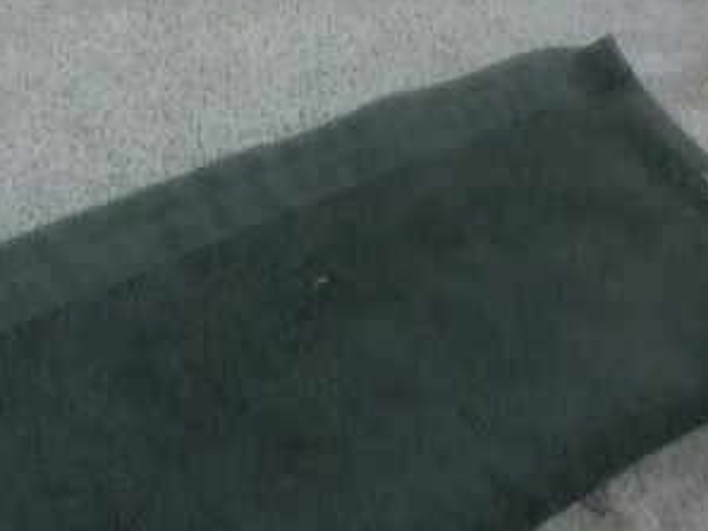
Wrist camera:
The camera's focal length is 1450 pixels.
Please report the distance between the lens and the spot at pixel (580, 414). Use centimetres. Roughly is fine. approximately 39 cm
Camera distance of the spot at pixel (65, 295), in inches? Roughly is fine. approximately 14 in
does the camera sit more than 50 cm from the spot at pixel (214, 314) nope
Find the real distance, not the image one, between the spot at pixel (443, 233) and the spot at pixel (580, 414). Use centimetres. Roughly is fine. approximately 6 cm
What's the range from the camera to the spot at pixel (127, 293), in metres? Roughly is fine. approximately 0.35 m
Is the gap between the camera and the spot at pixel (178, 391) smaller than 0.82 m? yep
